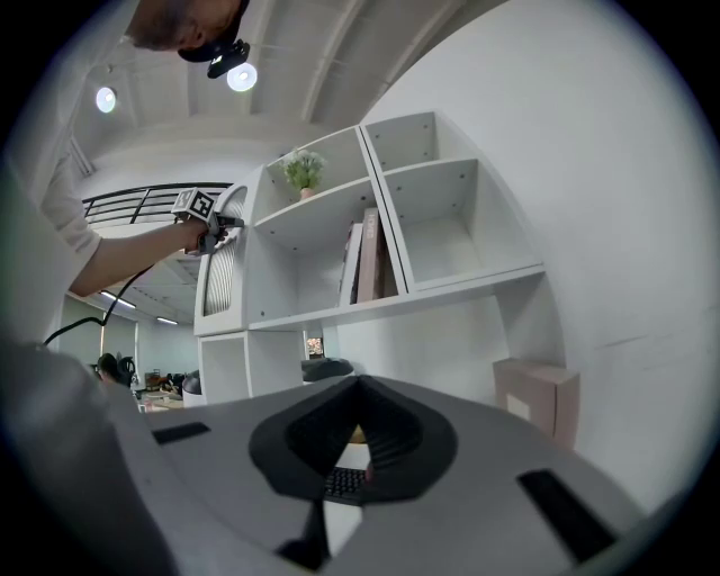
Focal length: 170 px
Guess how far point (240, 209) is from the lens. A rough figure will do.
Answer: Roughly 50 cm from the viewpoint.
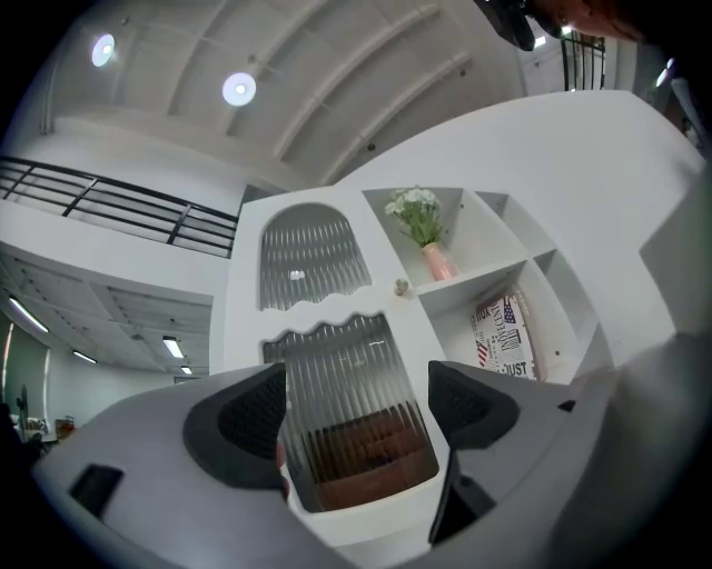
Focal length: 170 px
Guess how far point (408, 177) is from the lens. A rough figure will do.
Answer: Roughly 114 cm from the viewpoint.
